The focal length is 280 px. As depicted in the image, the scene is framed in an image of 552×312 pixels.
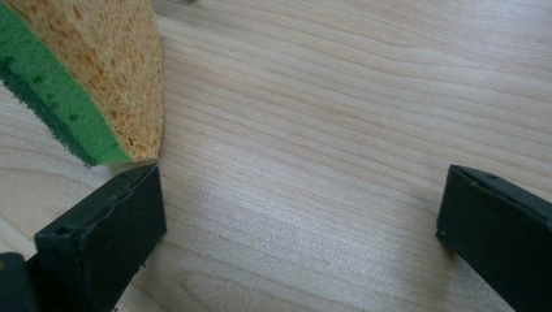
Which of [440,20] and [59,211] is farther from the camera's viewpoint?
[440,20]

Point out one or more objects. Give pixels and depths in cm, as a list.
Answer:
- sponge (85, 72): 7.1 cm

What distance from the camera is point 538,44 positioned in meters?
0.134

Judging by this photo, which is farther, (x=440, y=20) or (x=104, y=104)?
(x=440, y=20)

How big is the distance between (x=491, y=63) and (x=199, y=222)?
0.477 feet

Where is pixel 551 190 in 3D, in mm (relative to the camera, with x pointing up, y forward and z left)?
(-13, 103, -101)

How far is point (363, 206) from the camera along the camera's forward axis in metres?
0.101

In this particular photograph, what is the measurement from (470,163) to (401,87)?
4.1 centimetres

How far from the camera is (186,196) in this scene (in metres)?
0.103

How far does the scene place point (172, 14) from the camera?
0.476 ft

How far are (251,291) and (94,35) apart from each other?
0.084 metres

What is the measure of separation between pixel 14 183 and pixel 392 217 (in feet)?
0.457

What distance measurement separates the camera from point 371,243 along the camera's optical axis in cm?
9.5

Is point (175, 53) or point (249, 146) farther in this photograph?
point (175, 53)

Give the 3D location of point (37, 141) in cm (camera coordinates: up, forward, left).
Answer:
(0.6, 11.3, 9.6)

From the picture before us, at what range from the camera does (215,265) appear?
92 mm

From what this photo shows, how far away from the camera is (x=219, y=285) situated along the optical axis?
90 millimetres

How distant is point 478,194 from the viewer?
69mm
